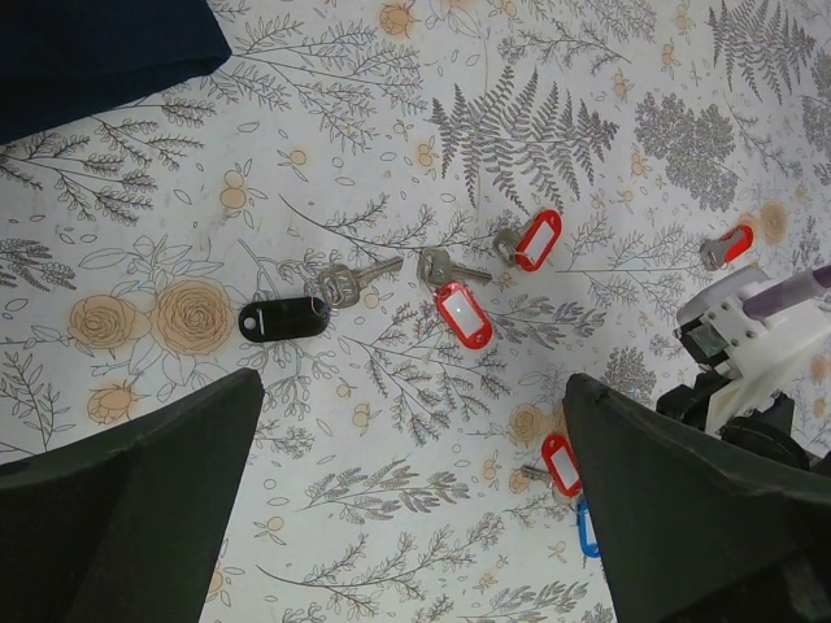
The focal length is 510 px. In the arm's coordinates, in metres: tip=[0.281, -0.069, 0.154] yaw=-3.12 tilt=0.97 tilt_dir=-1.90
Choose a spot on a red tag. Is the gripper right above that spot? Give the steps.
Red tag: at (457, 304)
Going straight down, the gripper lands at: (295, 353)
Gap right in the picture ≈ 0.100 m
Gap up in the picture ≈ 0.028 m
Picture right, in the arm's axes = (cos(yaw), sin(yaw)) = (cos(-3.12), sin(-3.12)) = (-1.000, -0.022)
Picture up, in the arm's axes = (-sin(yaw), cos(yaw)) = (0.022, -1.000)
Move = gap right × picture right + gap up × picture up = 0.100 × (-1.000, -0.022) + 0.028 × (0.022, -1.000) = (-0.099, -0.030) m
Target = tip + move = (0.281, -0.069) + (-0.099, -0.030) = (0.182, -0.099) m
Distance to move = √((-0.099)² + (-0.030)²) = 0.103 m
Lined up (within 0.02 m)? 0.103 ≥ 0.02, so no
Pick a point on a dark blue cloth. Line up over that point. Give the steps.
Dark blue cloth: at (79, 59)
Going straight down, the gripper lands at: (295, 353)
Gap right in the picture ≈ -0.098 m
Gap up in the picture ≈ 0.130 m
Picture right, in the arm's axes = (cos(yaw), sin(yaw)) = (cos(-3.12), sin(-3.12)) = (-1.000, -0.022)
Picture up, in the arm's axes = (-sin(yaw), cos(yaw)) = (0.022, -1.000)
Move = gap right × picture right + gap up × picture up = -0.098 × (-1.000, -0.022) + 0.130 × (0.022, -1.000) = (0.101, -0.128) m
Target = tip + move = (0.281, -0.069) + (0.101, -0.128) = (0.382, -0.197) m
Distance to move = √(0.101² + (-0.128)²) = 0.163 m
Lined up to begin with (within 0.02 m)? 0.163 ≥ 0.02, so no
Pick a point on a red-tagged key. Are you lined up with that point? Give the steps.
Red-tagged key: at (558, 454)
Going straight down, the gripper lands at: (295, 353)
Gap right in the picture ≈ 0.184 m
Gap up in the picture ≈ -0.077 m
Picture right, in the arm's axes = (cos(yaw), sin(yaw)) = (cos(-3.12), sin(-3.12)) = (-1.000, -0.022)
Picture up, in the arm's axes = (-sin(yaw), cos(yaw)) = (0.022, -1.000)
Move = gap right × picture right + gap up × picture up = 0.184 × (-1.000, -0.022) + (-0.077) × (0.022, -1.000) = (-0.186, 0.073) m
Target = tip + move = (0.281, -0.069) + (-0.186, 0.073) = (0.095, 0.004) m
Distance to move = √((-0.186)² + 0.073²) = 0.200 m
Lined up (within 0.02 m)? 0.200 ≥ 0.02, so no
